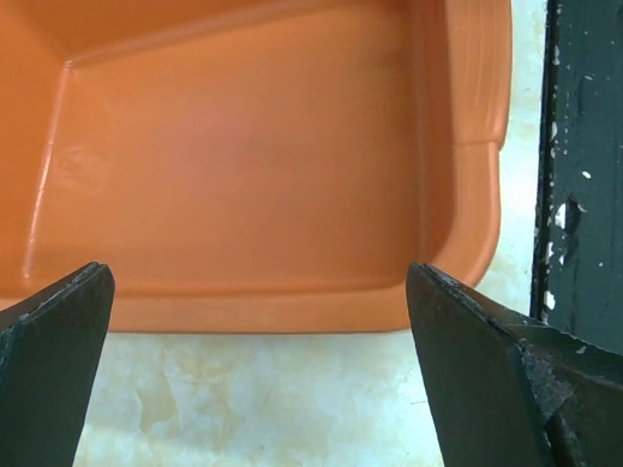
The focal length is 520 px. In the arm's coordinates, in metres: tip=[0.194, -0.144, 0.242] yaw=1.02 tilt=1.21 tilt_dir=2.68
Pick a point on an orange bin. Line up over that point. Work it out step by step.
Orange bin: pixel (204, 114)
Where the gripper would land: (298, 315)
Gap right in the image ~ -0.085 m
Gap up in the image ~ 0.169 m
Image right, in the arm's axes = (cos(yaw), sin(yaw)) = (cos(1.02), sin(1.02)) = (0.523, 0.852)
Image up, in the arm's axes = (-sin(yaw), cos(yaw)) = (-0.852, 0.523)
Move = gap right * image right + gap up * image up = -0.085 * (0.523, 0.852) + 0.169 * (-0.852, 0.523) = (-0.188, 0.016) m
Target = tip + move = (0.194, -0.144) + (-0.188, 0.016) = (0.006, -0.128) m
Length of the move = sqrt((-0.188)**2 + 0.016**2) = 0.189 m
Already lined up (within 0.02 m)? 0.189 >= 0.02, so no
